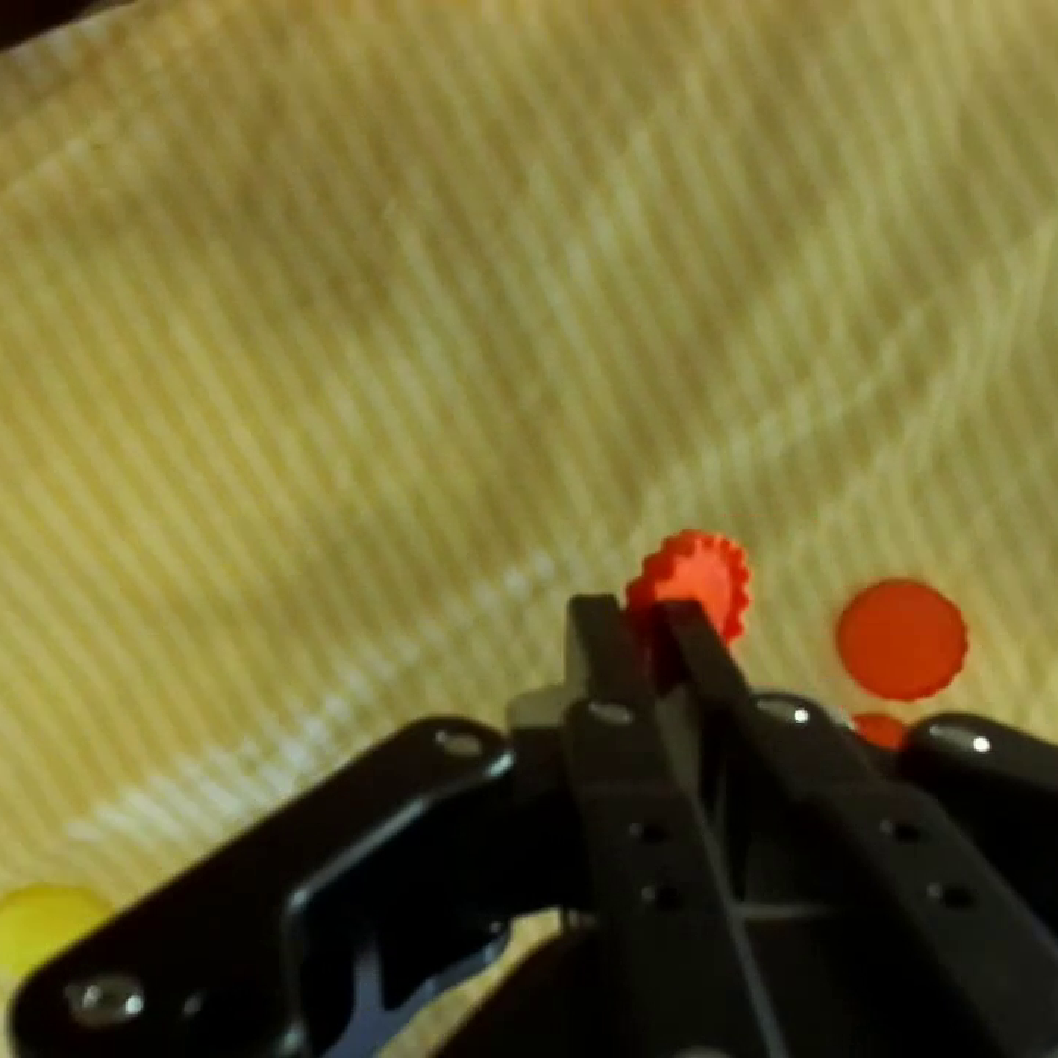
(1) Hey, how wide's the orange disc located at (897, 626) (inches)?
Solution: Around 1.3in.
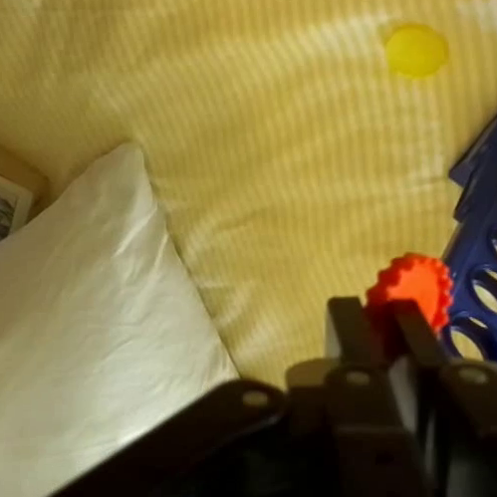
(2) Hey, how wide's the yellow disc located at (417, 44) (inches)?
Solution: Around 1.3in.
